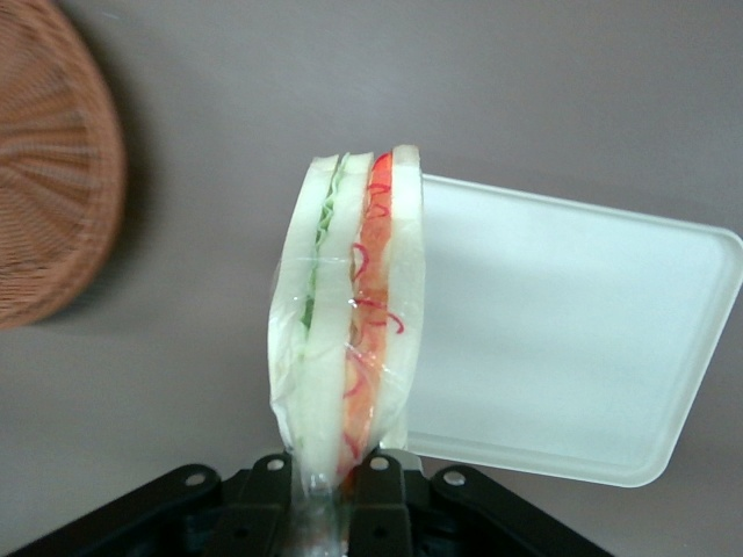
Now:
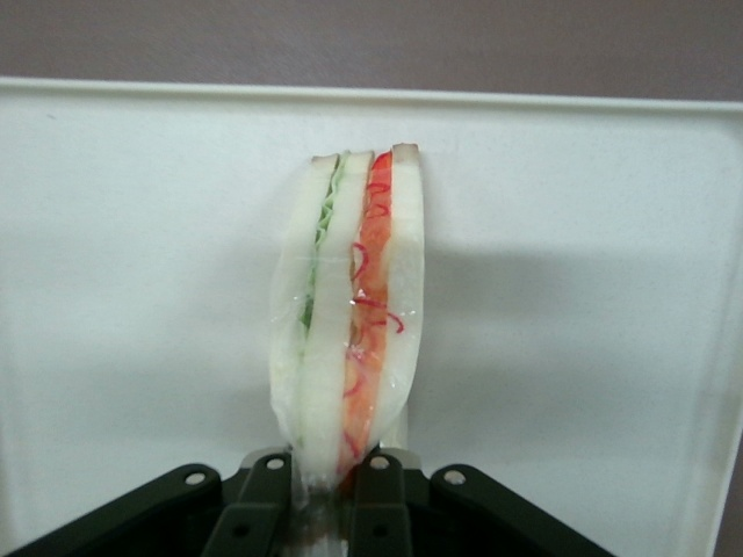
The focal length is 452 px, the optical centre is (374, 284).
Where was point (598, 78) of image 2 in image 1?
[662, 204]
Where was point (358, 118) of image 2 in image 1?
[541, 206]
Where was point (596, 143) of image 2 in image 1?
[655, 235]
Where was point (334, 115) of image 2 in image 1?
[530, 203]
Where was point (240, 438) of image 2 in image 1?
[439, 360]
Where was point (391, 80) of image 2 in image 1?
[562, 190]
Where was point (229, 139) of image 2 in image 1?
[474, 206]
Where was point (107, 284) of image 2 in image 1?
hidden
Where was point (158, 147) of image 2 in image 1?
[437, 205]
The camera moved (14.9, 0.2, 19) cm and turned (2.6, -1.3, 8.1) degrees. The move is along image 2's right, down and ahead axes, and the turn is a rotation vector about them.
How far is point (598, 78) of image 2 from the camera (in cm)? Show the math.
In image 1: (662, 204)
Lens distortion: small
With the camera's turn undone = (662, 204) rotated by (-2.6, 1.3, -8.1) degrees = (661, 183)
Disparity in y = 183 - 78 = 105 px
Pixels from centre = 183 - 284 = -101 px
Depth = (focal length * move down - pixels from centre * move ahead) / disparity = (452 * 0.2 - (-101) * 19) / 105 = (90.4 - (-1919)) / 105 = 2009.4 / 105 = 19.1 cm
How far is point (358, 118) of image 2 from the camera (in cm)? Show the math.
In image 1: (541, 206)
Lens distortion: small
With the camera's turn undone = (541, 206) rotated by (-2.6, 1.3, -8.1) degrees = (540, 203)
Disparity in x = 540 - 358 = 182 px
Pixels from centre = 540 - 374 = 166 px
Depth = (focal length * move right - pixels from centre * move ahead) / disparity = (452 * 14.9 - 166 * 19) / 182 = (6734.8 - 3154) / 182 = 3580.8 / 182 = 19.7 cm
